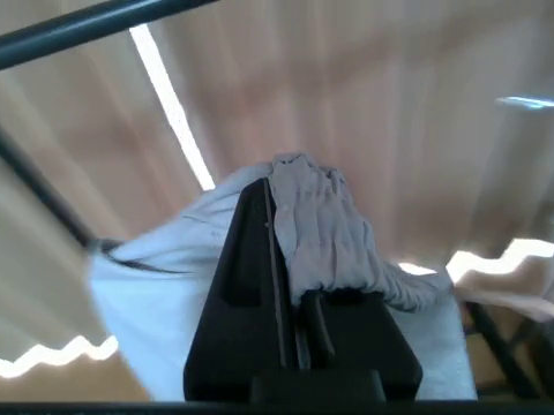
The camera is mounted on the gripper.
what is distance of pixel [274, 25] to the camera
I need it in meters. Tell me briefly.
The estimated depth of pixel [274, 25] from the camera is 0.576 m.
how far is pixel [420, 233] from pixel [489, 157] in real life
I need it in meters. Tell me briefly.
Measured in 3D, the distance from pixel [489, 157] to pixel [420, 233] is 0.310 m.
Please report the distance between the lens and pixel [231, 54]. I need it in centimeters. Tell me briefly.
Seen from the camera, pixel [231, 54] lies at a depth of 64.2 cm.
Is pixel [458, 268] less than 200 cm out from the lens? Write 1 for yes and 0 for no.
1
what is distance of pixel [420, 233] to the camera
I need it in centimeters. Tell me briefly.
The distance between the lens and pixel [420, 233] is 112.7 cm.
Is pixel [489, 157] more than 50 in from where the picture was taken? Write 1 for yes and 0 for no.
0
